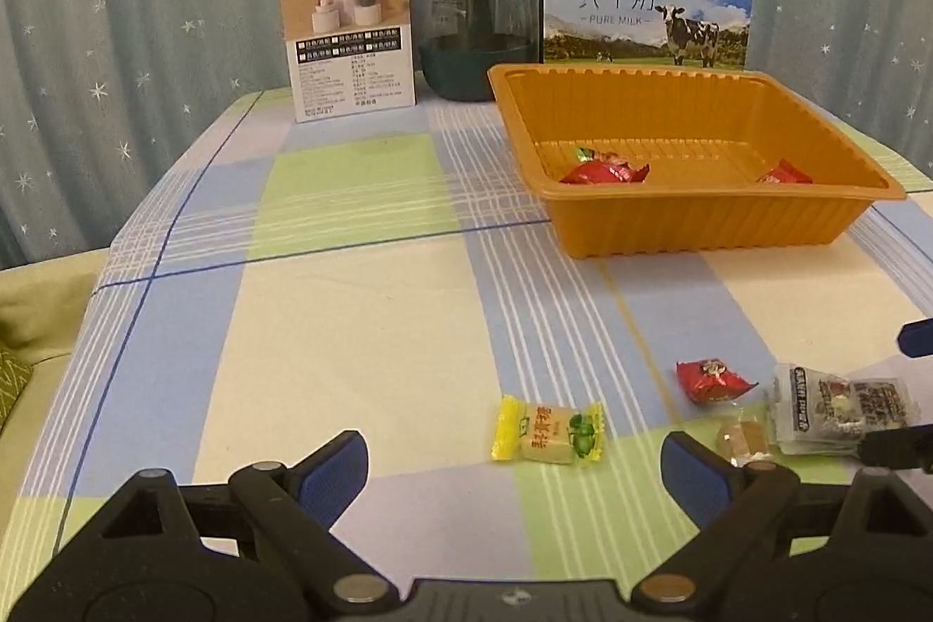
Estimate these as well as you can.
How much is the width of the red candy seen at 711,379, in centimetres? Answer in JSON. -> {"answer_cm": 2.0}
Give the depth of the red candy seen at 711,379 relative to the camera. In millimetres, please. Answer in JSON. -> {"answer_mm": 222}
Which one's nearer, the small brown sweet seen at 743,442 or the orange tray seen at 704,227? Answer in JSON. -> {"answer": "small brown sweet"}
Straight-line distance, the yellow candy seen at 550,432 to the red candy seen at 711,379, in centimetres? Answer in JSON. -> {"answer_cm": 7.7}
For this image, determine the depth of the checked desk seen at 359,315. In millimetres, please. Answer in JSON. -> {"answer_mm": 281}
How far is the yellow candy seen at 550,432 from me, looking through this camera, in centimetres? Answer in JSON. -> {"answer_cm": 21.1}
